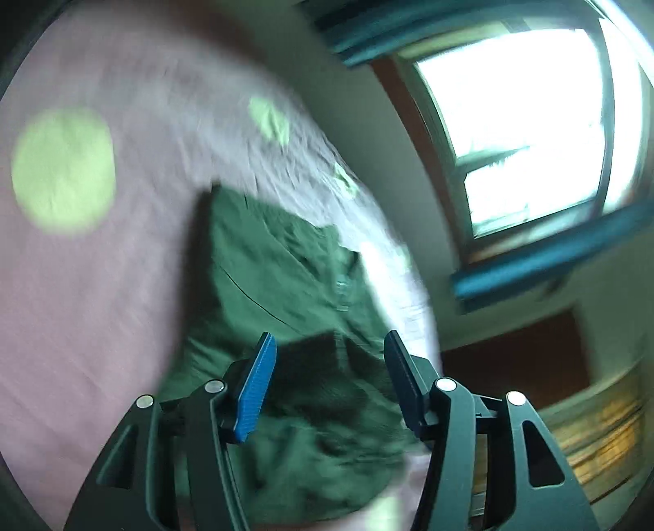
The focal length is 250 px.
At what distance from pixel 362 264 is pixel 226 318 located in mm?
339

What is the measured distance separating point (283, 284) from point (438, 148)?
2.597 feet

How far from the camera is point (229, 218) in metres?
0.21

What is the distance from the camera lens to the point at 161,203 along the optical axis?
0.17 meters

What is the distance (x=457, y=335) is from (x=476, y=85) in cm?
216.0

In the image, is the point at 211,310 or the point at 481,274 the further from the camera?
the point at 481,274

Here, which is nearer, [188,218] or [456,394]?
[456,394]

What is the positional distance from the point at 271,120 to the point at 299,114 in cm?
14.3

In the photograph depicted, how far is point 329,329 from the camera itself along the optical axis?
0.33m

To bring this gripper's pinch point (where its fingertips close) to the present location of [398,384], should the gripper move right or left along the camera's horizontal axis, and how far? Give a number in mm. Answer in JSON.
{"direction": "right", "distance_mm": 28}

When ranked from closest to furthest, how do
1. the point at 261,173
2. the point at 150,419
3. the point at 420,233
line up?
the point at 150,419 < the point at 261,173 < the point at 420,233

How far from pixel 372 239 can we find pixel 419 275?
2.595 ft

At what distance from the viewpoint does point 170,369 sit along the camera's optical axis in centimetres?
14.0

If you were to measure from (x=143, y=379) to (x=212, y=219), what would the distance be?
5.47 inches

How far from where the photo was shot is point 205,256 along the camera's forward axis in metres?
0.18

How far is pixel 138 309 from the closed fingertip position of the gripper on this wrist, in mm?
130

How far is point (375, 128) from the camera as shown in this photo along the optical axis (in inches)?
26.09

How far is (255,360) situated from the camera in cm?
9.1

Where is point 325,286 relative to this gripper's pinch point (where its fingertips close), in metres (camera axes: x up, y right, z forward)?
(0.021, -0.004, 0.220)

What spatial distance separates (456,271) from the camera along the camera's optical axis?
130.9cm

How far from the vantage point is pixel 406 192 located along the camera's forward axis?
873 mm

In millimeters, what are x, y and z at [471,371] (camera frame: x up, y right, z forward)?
(-948, 1430, 2074)

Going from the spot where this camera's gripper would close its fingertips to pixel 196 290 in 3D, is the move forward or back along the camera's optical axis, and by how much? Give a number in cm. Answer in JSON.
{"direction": "forward", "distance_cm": 5.4}

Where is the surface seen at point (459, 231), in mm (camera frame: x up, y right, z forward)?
(213, 618, 1054)

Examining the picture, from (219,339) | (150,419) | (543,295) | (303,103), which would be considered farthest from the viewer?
(543,295)

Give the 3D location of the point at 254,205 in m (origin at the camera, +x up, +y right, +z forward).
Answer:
(0.078, -0.081, 0.260)
